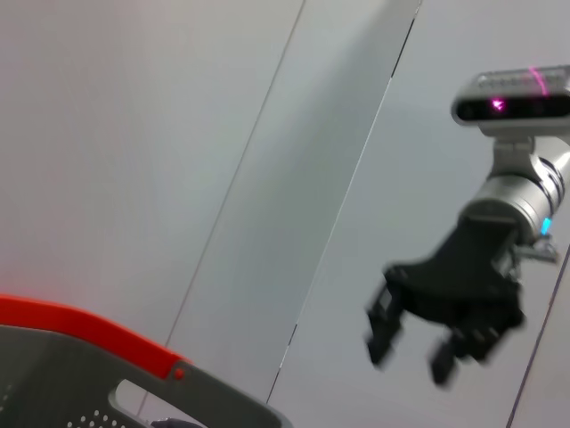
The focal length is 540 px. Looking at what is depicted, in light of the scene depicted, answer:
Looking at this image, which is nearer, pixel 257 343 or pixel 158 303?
pixel 158 303

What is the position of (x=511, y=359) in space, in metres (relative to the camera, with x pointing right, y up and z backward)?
(0.363, -0.222, -0.855)

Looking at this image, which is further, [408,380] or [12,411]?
[408,380]

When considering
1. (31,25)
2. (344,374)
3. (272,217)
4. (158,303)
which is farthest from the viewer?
(344,374)

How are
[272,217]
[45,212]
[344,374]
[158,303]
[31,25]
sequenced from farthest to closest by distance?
[344,374]
[272,217]
[158,303]
[45,212]
[31,25]

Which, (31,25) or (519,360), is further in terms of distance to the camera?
(519,360)

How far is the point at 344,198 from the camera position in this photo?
3.304 ft

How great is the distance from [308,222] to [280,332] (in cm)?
20.3

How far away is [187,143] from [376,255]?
469mm

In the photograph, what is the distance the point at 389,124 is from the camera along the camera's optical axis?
0.967 m

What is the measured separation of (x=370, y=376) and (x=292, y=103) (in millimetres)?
481

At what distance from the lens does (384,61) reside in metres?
0.995

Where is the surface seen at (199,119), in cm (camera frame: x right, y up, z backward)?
(-8.9, 11.0, -60.9)

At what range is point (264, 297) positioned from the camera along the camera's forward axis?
0.874m

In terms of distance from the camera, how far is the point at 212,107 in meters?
0.622

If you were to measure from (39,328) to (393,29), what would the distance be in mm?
786

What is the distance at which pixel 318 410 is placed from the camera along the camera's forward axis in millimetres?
952

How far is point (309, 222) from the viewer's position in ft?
3.048

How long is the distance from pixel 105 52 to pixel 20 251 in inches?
7.32

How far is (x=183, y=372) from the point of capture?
18.38 inches

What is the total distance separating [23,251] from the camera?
0.466 meters

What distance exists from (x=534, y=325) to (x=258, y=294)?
432 mm

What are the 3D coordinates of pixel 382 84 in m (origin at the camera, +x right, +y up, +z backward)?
(0.193, 0.249, -1.016)
